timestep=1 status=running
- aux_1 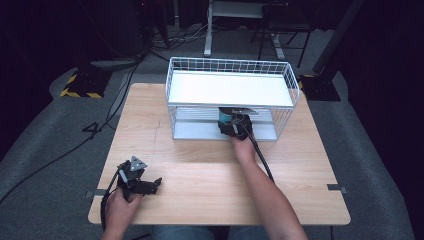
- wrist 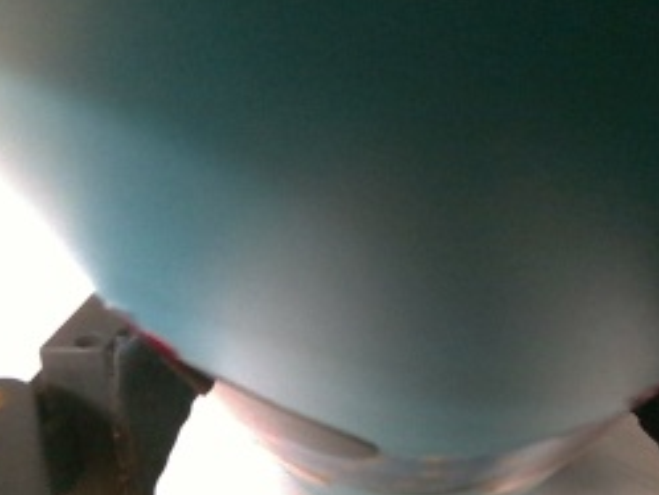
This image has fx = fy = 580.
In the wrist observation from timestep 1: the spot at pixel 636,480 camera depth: 5 inches.
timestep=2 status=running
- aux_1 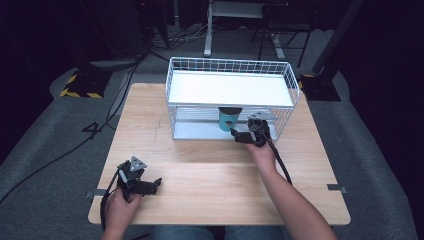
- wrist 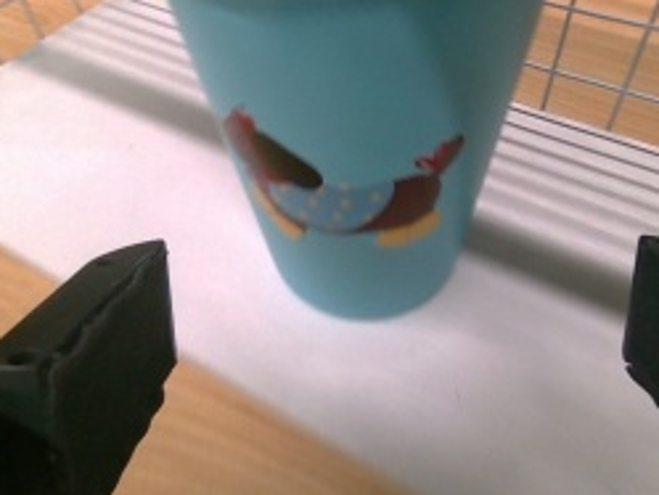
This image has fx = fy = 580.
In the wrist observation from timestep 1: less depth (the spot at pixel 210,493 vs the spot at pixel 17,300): The spot at pixel 210,493.
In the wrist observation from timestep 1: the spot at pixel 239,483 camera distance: 6 inches.
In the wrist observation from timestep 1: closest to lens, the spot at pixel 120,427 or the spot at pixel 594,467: The spot at pixel 120,427.
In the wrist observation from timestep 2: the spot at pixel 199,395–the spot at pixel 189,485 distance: 1 inch.
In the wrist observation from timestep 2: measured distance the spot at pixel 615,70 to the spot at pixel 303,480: 10 inches.
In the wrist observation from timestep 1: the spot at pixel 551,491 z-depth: 5 inches.
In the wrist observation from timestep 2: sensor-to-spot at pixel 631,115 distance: 10 inches.
